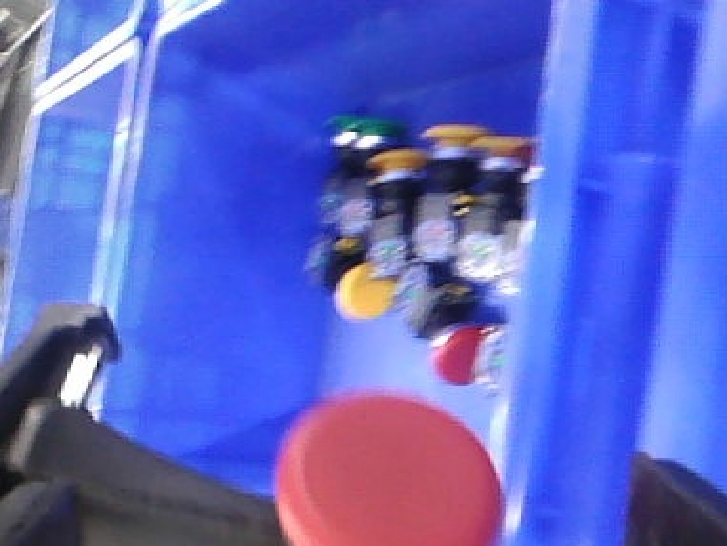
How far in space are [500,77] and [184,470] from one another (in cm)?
34.9

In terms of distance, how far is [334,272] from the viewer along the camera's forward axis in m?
0.578

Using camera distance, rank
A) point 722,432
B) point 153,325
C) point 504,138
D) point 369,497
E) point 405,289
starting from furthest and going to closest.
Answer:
1. point 153,325
2. point 405,289
3. point 504,138
4. point 722,432
5. point 369,497

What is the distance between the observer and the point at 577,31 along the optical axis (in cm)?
22.3

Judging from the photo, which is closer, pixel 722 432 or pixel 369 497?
pixel 369 497

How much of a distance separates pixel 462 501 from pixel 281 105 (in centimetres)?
50.0

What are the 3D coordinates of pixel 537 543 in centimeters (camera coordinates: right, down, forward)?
(3.9, 6.1, 21.3)

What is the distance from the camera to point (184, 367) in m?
0.595

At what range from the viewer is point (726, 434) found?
18.0cm

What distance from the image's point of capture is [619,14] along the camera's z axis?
8.77 inches

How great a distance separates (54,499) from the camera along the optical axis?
108 millimetres

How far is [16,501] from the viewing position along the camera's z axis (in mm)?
104

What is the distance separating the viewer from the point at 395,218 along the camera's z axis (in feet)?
1.727

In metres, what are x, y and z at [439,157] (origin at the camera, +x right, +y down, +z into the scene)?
(0.040, -0.061, 0.493)

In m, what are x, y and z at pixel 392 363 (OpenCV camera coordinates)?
(0.017, 0.053, 0.542)

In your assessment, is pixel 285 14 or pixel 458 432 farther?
pixel 285 14

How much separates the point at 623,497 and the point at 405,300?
0.293 m

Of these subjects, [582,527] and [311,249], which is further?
[311,249]

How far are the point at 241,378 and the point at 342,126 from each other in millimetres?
176

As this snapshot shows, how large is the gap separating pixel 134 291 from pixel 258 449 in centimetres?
13.0

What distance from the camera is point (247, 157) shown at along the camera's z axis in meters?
0.615

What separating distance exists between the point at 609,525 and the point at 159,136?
438mm

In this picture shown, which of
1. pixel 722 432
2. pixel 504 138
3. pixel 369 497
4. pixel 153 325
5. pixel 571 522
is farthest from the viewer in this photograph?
pixel 153 325
